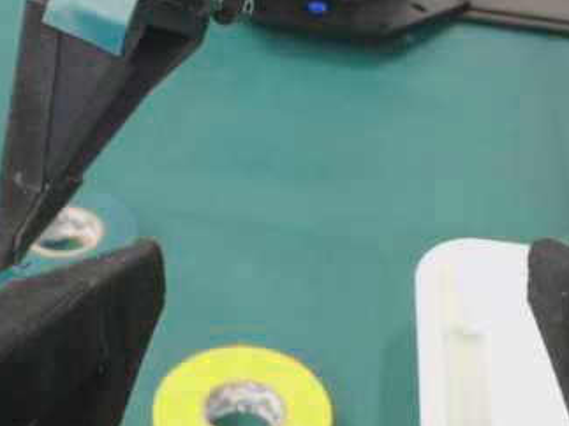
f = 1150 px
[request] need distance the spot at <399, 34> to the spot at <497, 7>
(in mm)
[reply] About 91 millimeters apart.
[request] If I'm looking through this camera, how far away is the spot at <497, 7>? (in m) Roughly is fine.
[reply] It's about 0.79 meters away.
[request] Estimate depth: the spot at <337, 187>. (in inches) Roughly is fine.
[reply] Depth: 24 inches.
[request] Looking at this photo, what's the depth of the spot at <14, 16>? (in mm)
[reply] The spot at <14, 16> sits about 722 millimeters away.
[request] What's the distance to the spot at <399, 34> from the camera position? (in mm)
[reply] 742 millimeters, roughly.
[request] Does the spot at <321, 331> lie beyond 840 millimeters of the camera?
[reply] No.
